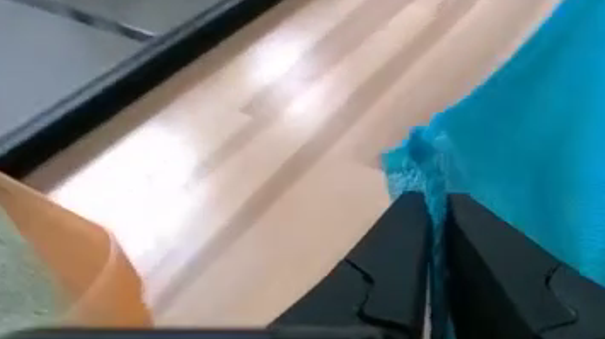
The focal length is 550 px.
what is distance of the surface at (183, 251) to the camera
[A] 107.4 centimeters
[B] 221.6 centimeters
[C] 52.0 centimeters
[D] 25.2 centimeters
D

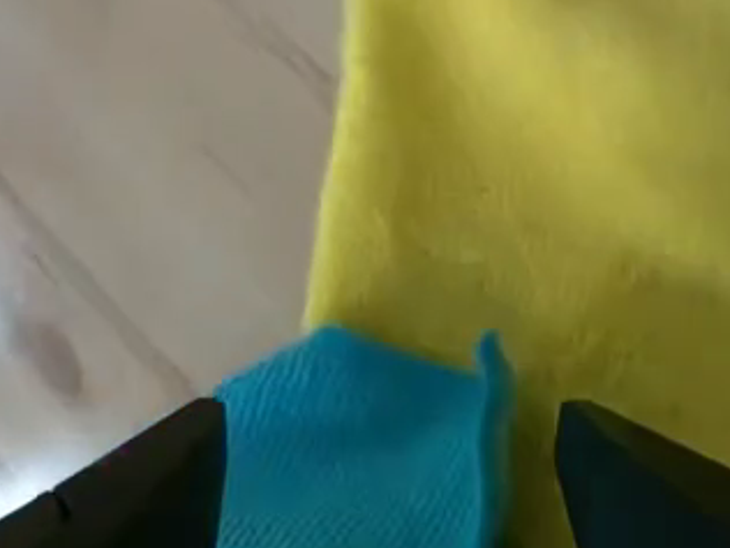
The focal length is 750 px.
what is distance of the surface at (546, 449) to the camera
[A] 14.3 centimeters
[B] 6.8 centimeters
A

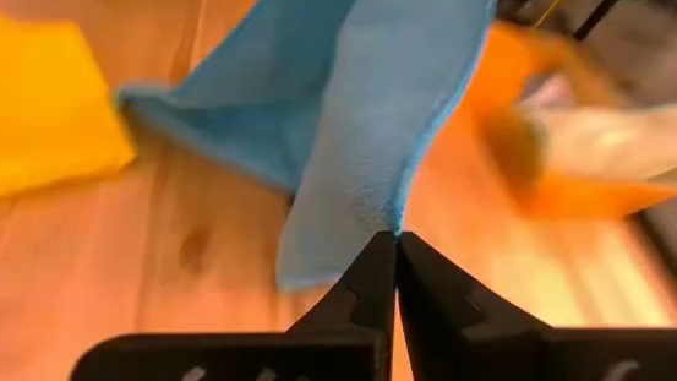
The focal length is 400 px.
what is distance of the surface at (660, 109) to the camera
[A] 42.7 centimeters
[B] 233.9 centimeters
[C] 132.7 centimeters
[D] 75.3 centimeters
A

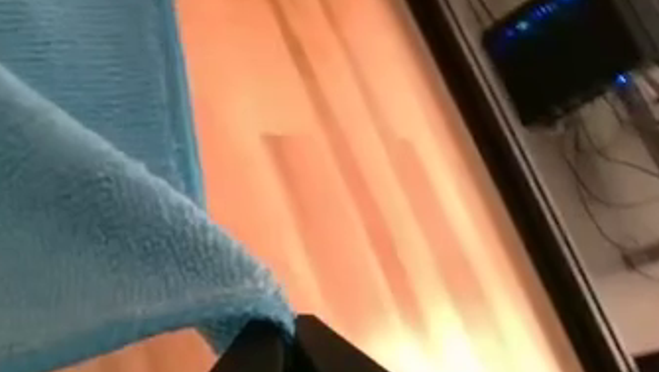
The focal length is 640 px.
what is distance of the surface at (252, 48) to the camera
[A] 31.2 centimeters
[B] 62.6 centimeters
A

